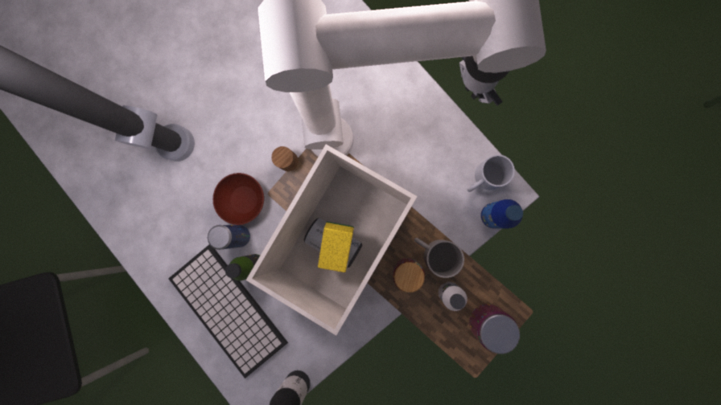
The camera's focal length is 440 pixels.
The camera depth at the surface at column 283, row 137 is 107.8 centimetres.
The depth of the surface at column 129, row 263 is 108.5 centimetres.
The distance from the camera to the surface at column 295, row 394 is 91.3 centimetres.
The actual distance between the bottle located at column 241, row 267 and the surface at column 642, row 325 is close to 173.4 centimetres.
